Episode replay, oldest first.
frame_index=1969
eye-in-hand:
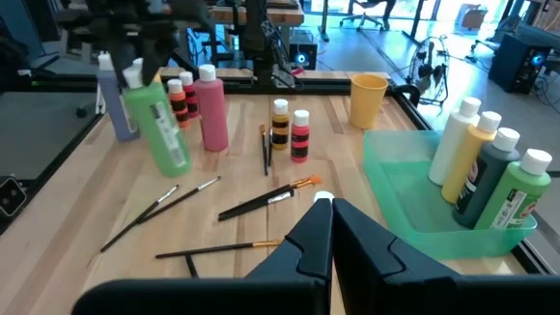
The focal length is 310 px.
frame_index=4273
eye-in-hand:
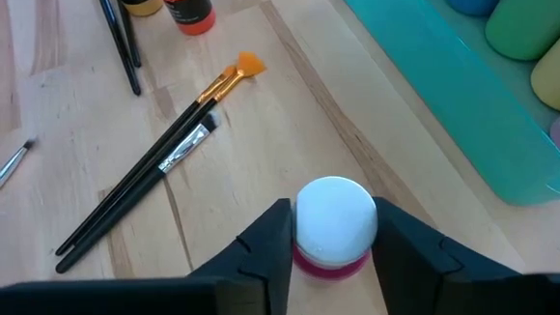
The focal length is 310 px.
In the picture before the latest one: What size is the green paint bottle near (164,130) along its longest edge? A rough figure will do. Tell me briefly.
Roughly 16 cm.
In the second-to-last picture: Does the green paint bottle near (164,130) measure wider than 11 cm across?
No
